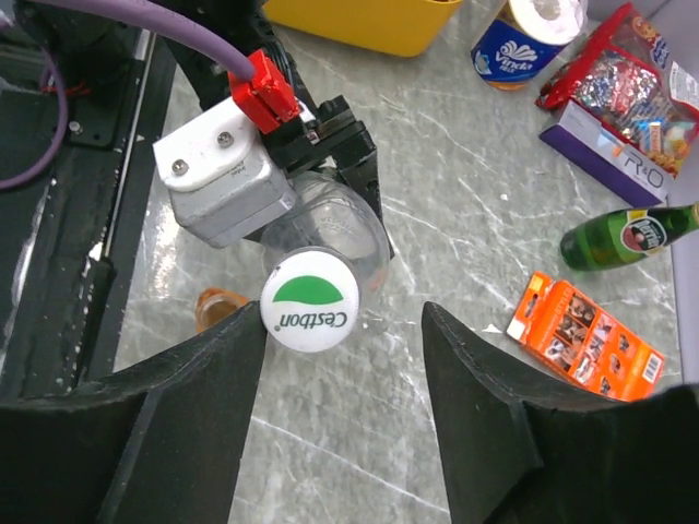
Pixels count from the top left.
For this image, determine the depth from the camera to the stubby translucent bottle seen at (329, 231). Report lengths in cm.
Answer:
18.2
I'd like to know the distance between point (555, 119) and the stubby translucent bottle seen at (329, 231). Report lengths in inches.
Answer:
20.8
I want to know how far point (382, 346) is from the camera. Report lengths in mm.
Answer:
494
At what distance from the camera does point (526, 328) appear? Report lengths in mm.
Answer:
527
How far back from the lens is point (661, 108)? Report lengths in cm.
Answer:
59.8
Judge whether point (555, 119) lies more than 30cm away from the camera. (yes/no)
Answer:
Yes
